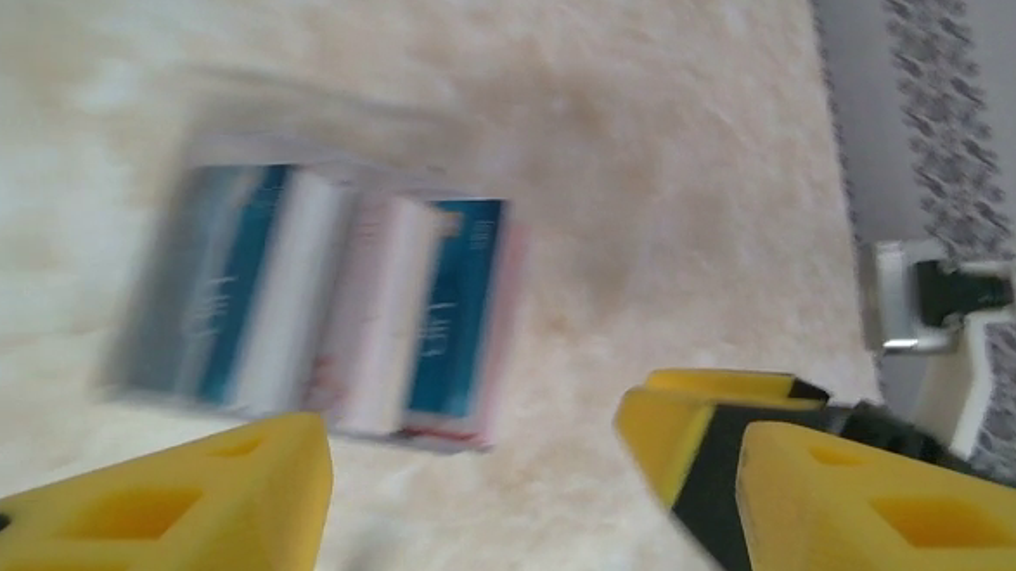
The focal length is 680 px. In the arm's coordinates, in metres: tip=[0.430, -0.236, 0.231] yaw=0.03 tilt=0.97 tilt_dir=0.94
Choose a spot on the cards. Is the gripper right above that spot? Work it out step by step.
Cards: pixel (319, 303)
Spot straight below the gripper: (174, 405)
Error right in the image ≈ 0.037 m
Error up in the image ≈ 0.035 m
Image right, in the arm's axes = (cos(yaw), sin(yaw)) = (cos(0.03), sin(0.03)) = (1.000, 0.030)
Image up, in the arm's axes = (-sin(yaw), cos(yaw)) = (-0.030, 1.000)
Move = error right × image right + error up × image up = 0.037 × (1.000, 0.030) + 0.035 × (-0.030, 1.000) = (0.036, 0.036) m
Target = tip + move = (0.430, -0.236) + (0.036, 0.036) = (0.466, -0.200) m
Distance to move = √(0.036² + 0.036²) = 0.051 m
Lined up (within 0.02 m)? 0.051 ≥ 0.02, so no
